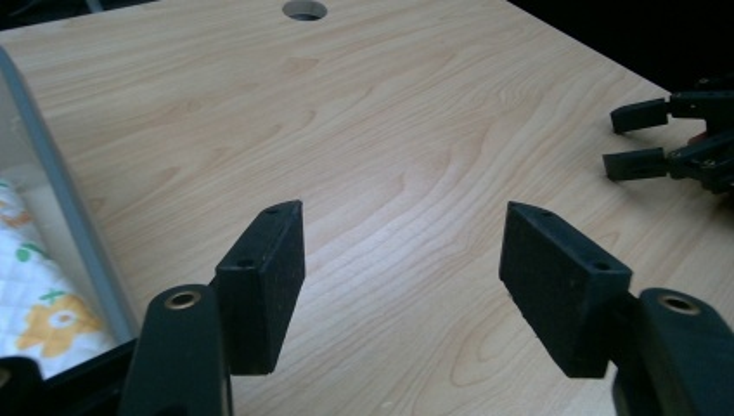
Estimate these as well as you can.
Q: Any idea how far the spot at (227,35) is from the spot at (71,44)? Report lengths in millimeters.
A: approx 134 mm
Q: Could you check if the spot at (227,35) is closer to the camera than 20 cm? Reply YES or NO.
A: NO
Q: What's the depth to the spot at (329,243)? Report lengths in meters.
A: The spot at (329,243) sits about 0.244 m away.
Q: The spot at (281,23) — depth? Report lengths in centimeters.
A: I'd say 39.8 cm.
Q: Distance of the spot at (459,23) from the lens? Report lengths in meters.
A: 0.443 m.
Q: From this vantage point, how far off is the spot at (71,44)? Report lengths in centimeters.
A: 33.5 cm, roughly.
